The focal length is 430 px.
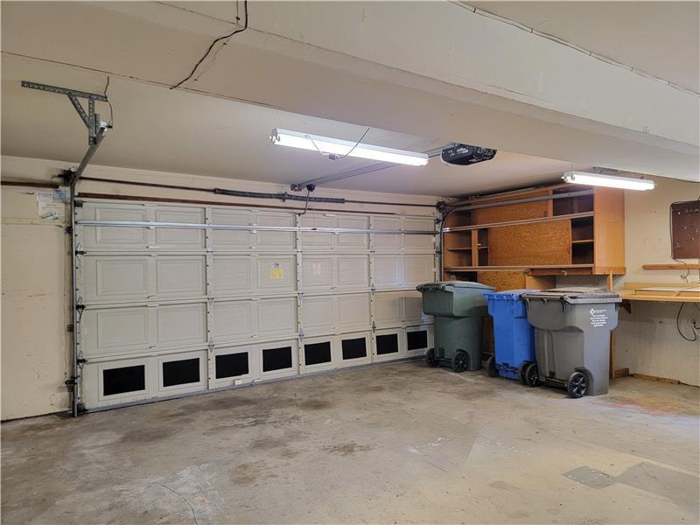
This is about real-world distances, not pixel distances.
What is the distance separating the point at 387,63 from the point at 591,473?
3.05m

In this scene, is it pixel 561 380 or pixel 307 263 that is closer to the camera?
pixel 561 380

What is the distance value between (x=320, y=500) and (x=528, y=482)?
1.40 metres

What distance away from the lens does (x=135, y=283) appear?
491 centimetres

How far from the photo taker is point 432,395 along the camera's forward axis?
4.96 meters

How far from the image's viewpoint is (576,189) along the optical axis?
573cm

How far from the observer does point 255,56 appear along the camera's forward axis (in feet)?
4.78

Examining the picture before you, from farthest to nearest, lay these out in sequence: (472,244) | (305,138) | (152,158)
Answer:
1. (472,244)
2. (152,158)
3. (305,138)

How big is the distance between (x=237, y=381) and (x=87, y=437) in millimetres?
1834

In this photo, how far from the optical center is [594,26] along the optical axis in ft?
6.32

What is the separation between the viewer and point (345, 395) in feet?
16.5

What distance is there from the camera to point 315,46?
1426 mm

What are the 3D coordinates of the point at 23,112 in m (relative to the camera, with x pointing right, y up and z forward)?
(-2.32, 1.07, 3.08)

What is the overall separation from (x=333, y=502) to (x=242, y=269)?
3.45 metres

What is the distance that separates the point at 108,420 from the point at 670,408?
5.66 meters

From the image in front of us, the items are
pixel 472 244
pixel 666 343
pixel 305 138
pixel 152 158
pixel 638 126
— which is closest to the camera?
pixel 638 126

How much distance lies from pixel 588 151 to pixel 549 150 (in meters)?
0.28

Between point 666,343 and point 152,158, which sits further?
point 666,343

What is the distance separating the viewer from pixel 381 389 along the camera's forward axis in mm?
5277

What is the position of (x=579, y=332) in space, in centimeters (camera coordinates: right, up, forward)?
(250, -77, 472)

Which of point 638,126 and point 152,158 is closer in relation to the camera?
point 638,126

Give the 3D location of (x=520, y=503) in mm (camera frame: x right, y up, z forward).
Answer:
(1046, -1481, 2660)

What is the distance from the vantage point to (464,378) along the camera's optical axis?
571 centimetres
